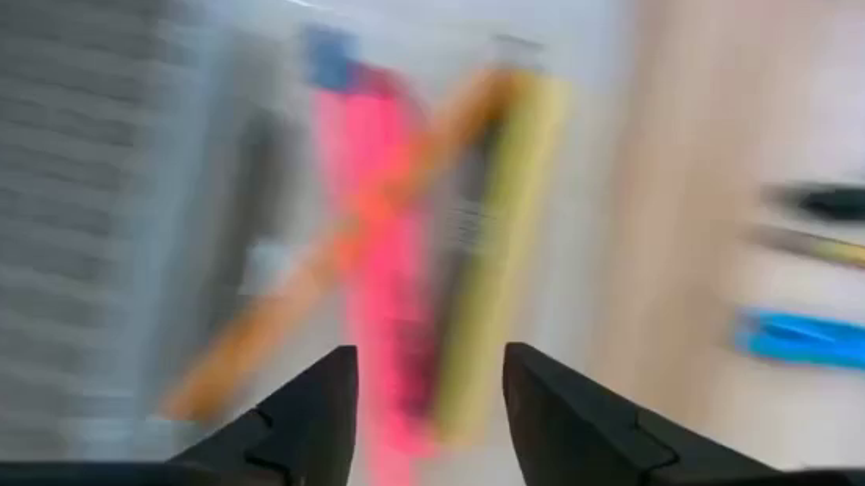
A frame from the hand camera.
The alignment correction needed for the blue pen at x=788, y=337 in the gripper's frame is 132 mm right and 24 mm down.
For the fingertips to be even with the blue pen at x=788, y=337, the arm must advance 65 mm.
